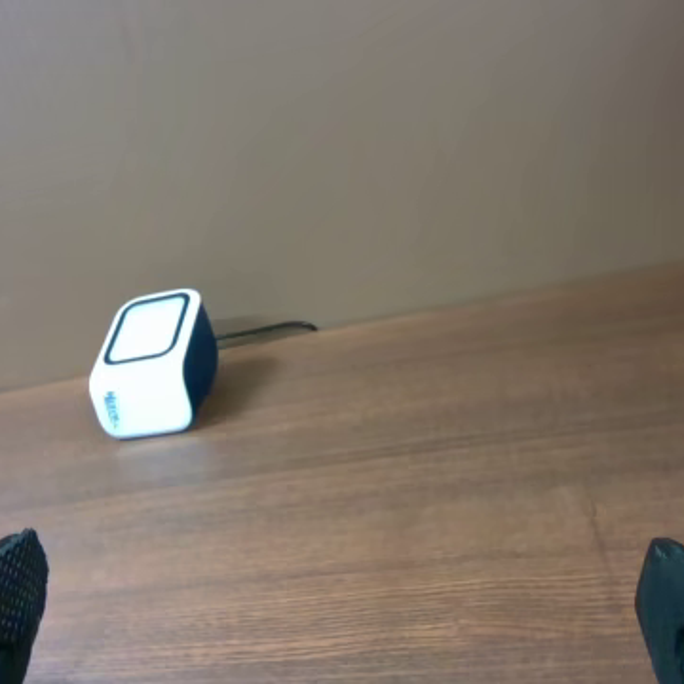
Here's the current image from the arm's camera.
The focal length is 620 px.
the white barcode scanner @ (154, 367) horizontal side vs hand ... Left.
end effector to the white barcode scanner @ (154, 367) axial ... 15.1 in.
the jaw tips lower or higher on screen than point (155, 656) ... Higher.
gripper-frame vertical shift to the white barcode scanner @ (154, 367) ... Down by 6.4 in.
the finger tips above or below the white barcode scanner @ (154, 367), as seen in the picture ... Below.
